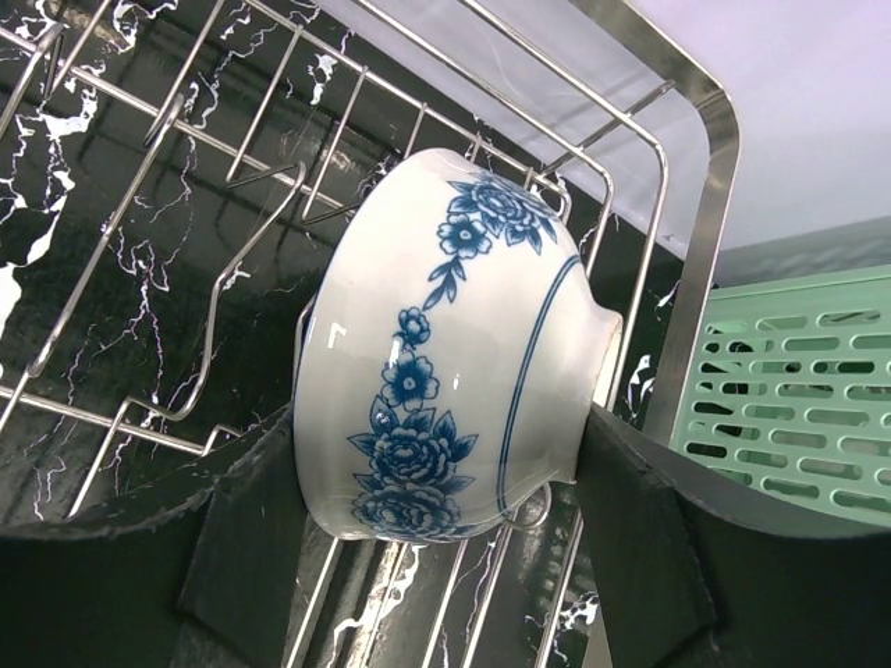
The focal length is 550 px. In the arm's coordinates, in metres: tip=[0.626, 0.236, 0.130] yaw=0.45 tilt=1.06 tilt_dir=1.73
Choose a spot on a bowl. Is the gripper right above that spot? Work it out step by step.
Bowl: pixel (460, 354)
Going straight down, the gripper lands at: (444, 410)
Offset right in the picture ≈ -0.014 m (measured parallel to the ground, though from here the point appears right of the landing spot)
Offset up in the picture ≈ 0.011 m
Picture right, in the arm's axes = (cos(yaw), sin(yaw)) = (cos(0.45), sin(0.45)) = (0.900, 0.435)
Picture up, in the arm's axes = (-sin(yaw), cos(yaw)) = (-0.435, 0.900)
Move = offset right × picture right + offset up × picture up = -0.014 × (0.900, 0.435) + 0.011 × (-0.435, 0.900) = (-0.017, 0.004) m
Target = tip + move = (0.626, 0.236) + (-0.017, 0.004) = (0.609, 0.240) m
Distance to move = √((-0.017)² + 0.004²) = 0.017 m
Lined up (within 0.02 m)? 0.017 < 0.02, so yes
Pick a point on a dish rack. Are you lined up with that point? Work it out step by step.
Dish rack: pixel (682, 75)
Going straight down, the gripper lands at: (444, 410)
Offset right in the picture ≈ 0.099 m
Offset up in the picture ≈ 0.123 m
Picture right, in the arm's axes = (cos(yaw), sin(yaw)) = (cos(0.45), sin(0.45)) = (0.900, 0.435)
Picture up, in the arm's axes = (-sin(yaw), cos(yaw)) = (-0.435, 0.900)
Move = offset right × picture right + offset up × picture up = 0.099 × (0.900, 0.435) + 0.123 × (-0.435, 0.900) = (0.036, 0.154) m
Target = tip + move = (0.626, 0.236) + (0.036, 0.154) = (0.662, 0.390) m
Distance to move = √(0.036² + 0.154²) = 0.158 m
Lined up (within 0.02 m)? 0.158 ≥ 0.02, so no
